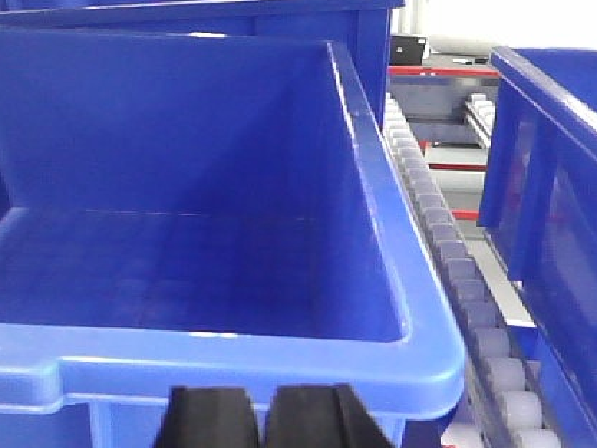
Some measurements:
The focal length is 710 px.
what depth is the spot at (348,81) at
20.1 in from the camera.
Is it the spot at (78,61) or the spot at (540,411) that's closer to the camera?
That would be the spot at (540,411).
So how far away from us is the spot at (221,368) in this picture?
Depth: 8.1 in.
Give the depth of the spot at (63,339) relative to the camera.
Close to 8.4 in.
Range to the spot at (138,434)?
Its depth is about 8.9 in.
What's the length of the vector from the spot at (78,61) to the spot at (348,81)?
Around 10.3 in, point to point.
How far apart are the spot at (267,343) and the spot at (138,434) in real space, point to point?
I'd say 2.1 in.
